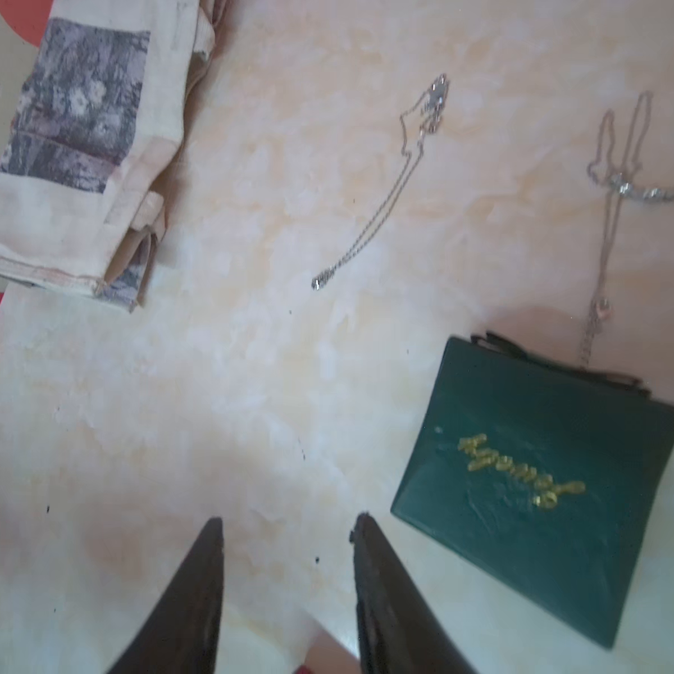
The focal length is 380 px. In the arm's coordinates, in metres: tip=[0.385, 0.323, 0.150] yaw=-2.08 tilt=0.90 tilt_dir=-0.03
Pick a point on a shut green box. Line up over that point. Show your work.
Shut green box: pixel (543, 486)
Where the gripper would land: (396, 501)
Error right in the image ≈ 0.060 m
Error up in the image ≈ 0.009 m
Image right, in the arm's axes = (cos(yaw), sin(yaw)) = (cos(-2.08), sin(-2.08)) = (-0.487, -0.873)
Image up, in the arm's axes = (-sin(yaw), cos(yaw)) = (0.873, -0.487)
Move = error right × image right + error up × image up = 0.060 × (-0.487, -0.873) + 0.009 × (0.873, -0.487) = (-0.021, -0.057) m
New position = tip + move = (0.385, 0.323) + (-0.021, -0.057) = (0.364, 0.266) m
Length of the move = √((-0.021)² + (-0.057)²) = 0.061 m
Lined up before moving (within 0.02 m)? 0.061 ≥ 0.02, so no
